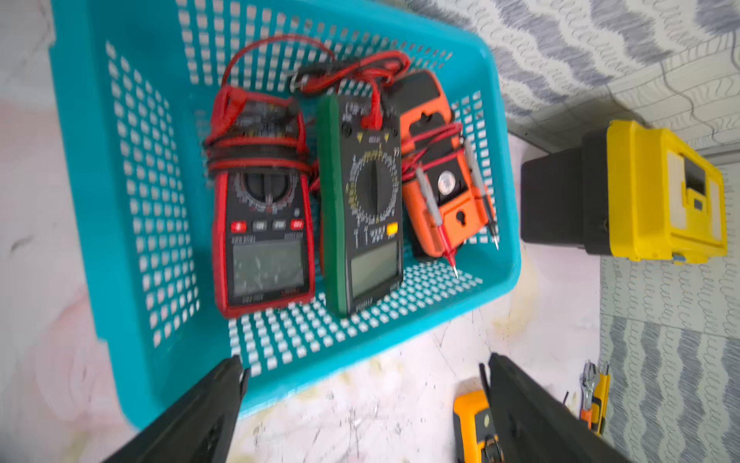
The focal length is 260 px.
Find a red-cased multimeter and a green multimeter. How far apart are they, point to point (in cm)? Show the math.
Red-cased multimeter: at (255, 143), depth ~ 20.2 cm
Green multimeter: at (358, 153), depth ~ 20.1 cm
Offset across the image ~ 8.0 cm
Depth offset = 20.2 - 20.1 = 0.1 cm
Straight-line distance = sqrt(offset across the image**2 + depth offset**2) = sqrt(8.0**2 + 0.1**2) = 8.0 cm
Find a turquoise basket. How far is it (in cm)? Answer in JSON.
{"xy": [142, 55], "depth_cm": 17.8}
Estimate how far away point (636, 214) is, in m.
0.336
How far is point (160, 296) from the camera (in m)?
0.164
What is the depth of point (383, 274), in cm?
24.6
